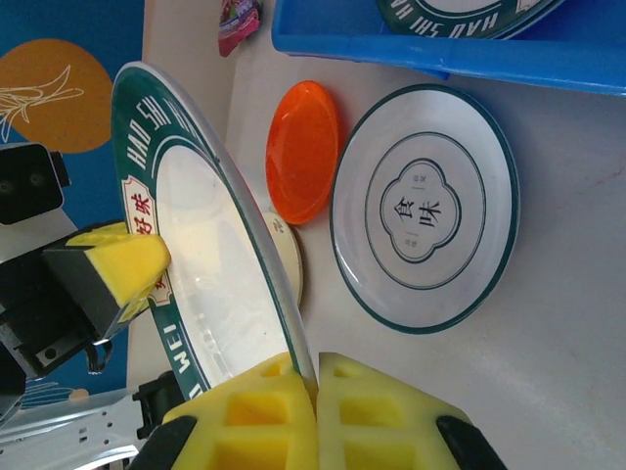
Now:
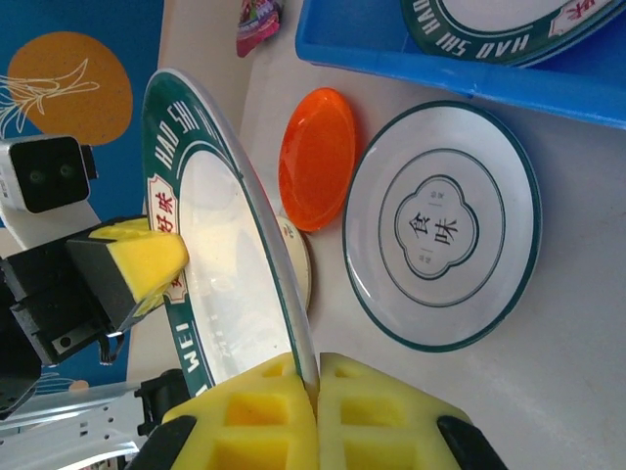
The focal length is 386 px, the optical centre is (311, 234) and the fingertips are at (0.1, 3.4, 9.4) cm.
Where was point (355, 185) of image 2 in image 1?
[340, 174]
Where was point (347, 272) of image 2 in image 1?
[336, 261]
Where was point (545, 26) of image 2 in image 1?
[512, 3]
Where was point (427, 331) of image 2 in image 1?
[416, 313]
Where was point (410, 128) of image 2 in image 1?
[390, 114]
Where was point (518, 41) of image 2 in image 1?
[488, 20]
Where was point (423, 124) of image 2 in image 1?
[402, 109]
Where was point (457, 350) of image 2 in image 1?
[444, 330]
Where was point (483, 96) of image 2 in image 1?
[450, 70]
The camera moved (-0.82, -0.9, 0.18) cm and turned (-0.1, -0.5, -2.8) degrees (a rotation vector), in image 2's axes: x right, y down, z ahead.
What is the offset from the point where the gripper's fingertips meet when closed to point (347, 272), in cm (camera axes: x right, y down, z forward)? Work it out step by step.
Match in image 1: (336, 261)
Lens distortion: small
Corrected for the turn = (336, 261) rotated by (0.1, 0.5, 2.8) degrees = (338, 262)
Shift in y = 262 − 272 = -10 px
Pixels from centre = 262 − 234 = 28 px
Depth = (focal length × move down − pixels from centre × move ahead) / shift = (386 × (-0.9) − 28 × 0.18) / (-10) = (-347.4 − 5.04) / (-10) = -352.44 / (-10) = 35.2 cm
Right of the camera = (x − centre x) × depth / focal length = (347 − 311) × 35.2 / 386 = 3.3 cm
Down from the camera = (y − centre y) × depth / focal length = (272 − 234) × 35.2 / 386 = 3.5 cm
From the fingertips = (right, down, depth) − fingertips = (3.3, 3.5, 35.2) − (0.1, 3.4, 9.4) = (3.2, 0.1, 25.8) cm
Between the fingers? no
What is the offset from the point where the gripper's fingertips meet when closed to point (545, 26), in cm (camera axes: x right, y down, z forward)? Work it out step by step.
Match in image 1: (512, 3)
Lens distortion: small
Corrected for the turn = (512, 3) rotated by (0.1, 0.5, 2.8) degrees = (528, 11)
Shift in x = 528 − 545 = -17 px
Pixels from centre = 528 − 311 = 217 px
Depth = (focal length × move right − pixels from centre × move ahead) / shift = (386 × (-0.82) − 217 × 0.18) / (-17) = (-316.52 − 39.06) / (-17) = -355.58 / (-17) = 20.9 cm
Right of the camera ≈ 12.9 cm
Down from the camera ≈ -11.4 cm
From the fingertips = (right, down, depth) − fingertips = (12.9, -11.4, 20.9) − (0.1, 3.4, 9.4) = (12.8, -14.8, 11.5) cm
Between the fingers? no
